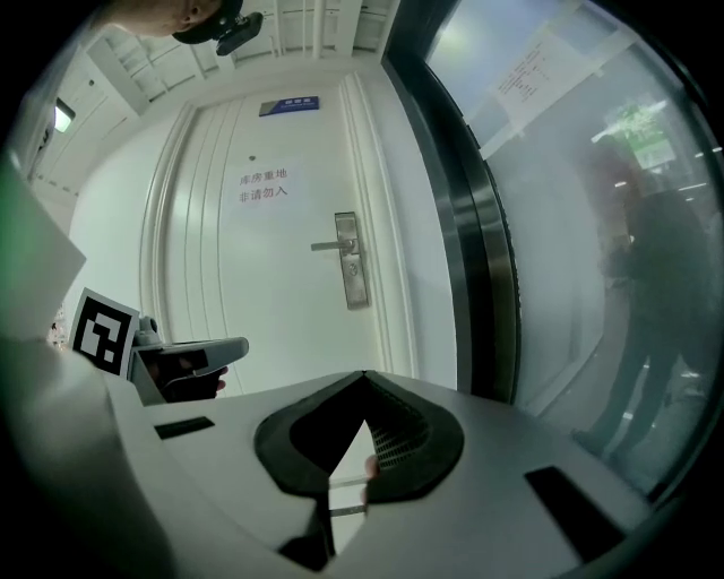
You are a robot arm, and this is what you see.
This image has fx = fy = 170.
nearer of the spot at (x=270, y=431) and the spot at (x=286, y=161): The spot at (x=270, y=431).
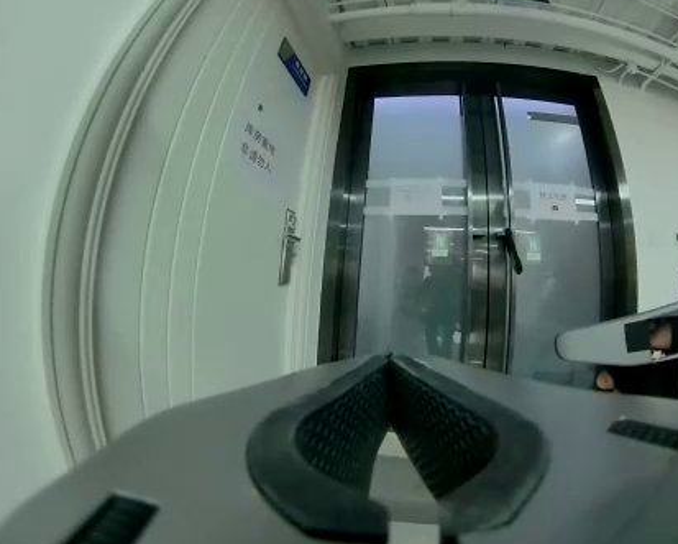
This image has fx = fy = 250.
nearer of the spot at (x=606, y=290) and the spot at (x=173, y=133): The spot at (x=173, y=133).
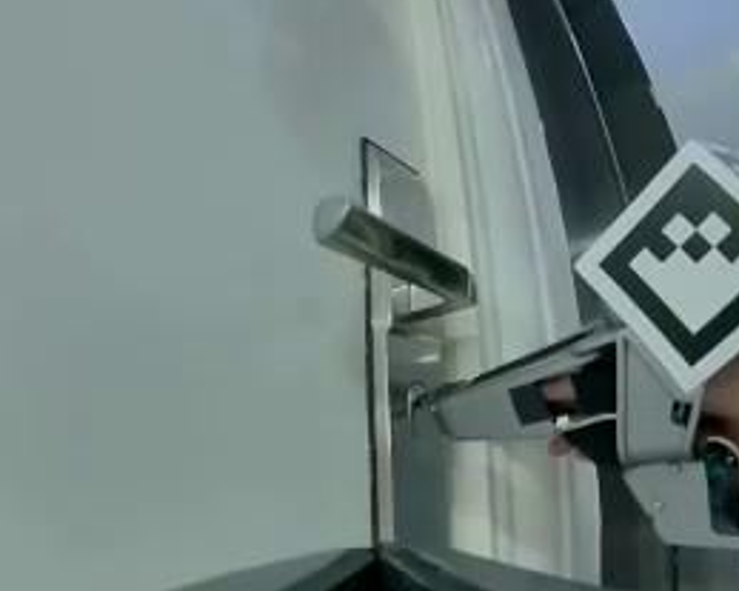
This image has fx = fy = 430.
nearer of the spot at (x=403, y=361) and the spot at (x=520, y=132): The spot at (x=403, y=361).
